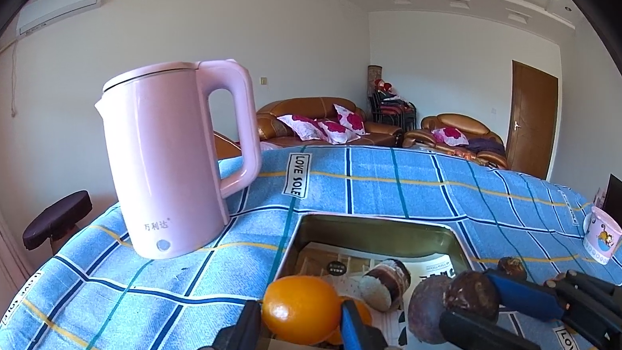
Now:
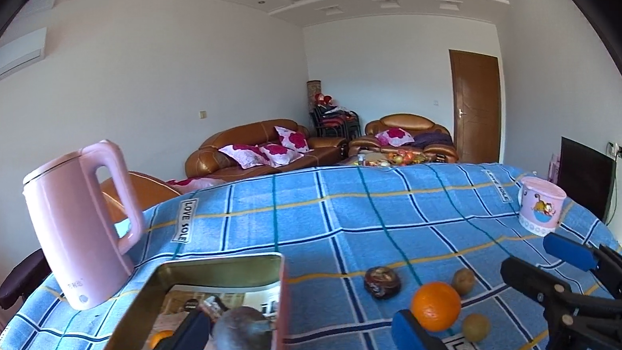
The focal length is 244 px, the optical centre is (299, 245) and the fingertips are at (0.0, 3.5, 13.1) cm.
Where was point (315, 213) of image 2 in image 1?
[437, 196]
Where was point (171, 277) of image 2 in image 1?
[310, 232]
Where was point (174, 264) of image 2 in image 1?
[323, 217]
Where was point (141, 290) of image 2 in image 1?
[293, 242]
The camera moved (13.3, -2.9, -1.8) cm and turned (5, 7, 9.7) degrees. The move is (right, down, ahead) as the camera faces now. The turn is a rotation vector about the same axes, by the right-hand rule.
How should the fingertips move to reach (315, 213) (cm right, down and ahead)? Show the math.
In image 1: (437, 196)
Lens distortion: too large to triangulate
Depth ~ 37.2 cm
Right of the camera = (x - centre x) * depth / focal length = (315 - 299) * 37.2 / 244 = 2.4 cm
Down from the camera = (y - centre y) * depth / focal length = (213 - 245) * 37.2 / 244 = -4.9 cm
From the fingertips = (right, down, depth) - fingertips = (2.4, -4.9, 37.2) - (0.0, 3.5, 13.1) = (2.4, -8.4, 24.1) cm
Between the fingers? no
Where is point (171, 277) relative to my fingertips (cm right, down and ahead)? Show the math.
In image 1: (310, 232)
Lens distortion: too large to triangulate
Depth ~ 25.9 cm
Right of the camera ~ -15.1 cm
Down from the camera ~ 3.8 cm
From the fingertips = (right, down, depth) - fingertips = (-15.1, 3.8, 25.9) - (0.0, 3.5, 13.1) = (-15.1, 0.3, 12.8) cm
Between the fingers? no
